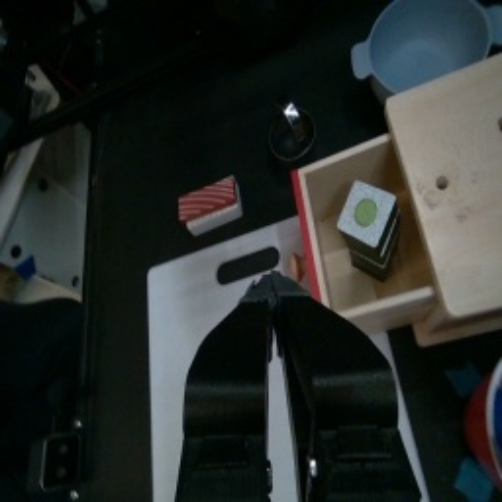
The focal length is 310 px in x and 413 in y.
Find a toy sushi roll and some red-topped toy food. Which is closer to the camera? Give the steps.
Toy sushi roll: at (367, 216), depth ≈ 26.3 cm
Red-topped toy food: at (210, 200), depth ≈ 38.9 cm
Compare the depths: 26.3 < 38.9
Closer: toy sushi roll
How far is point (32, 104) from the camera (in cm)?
58.6
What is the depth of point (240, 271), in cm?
38.1
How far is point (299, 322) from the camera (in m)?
0.10
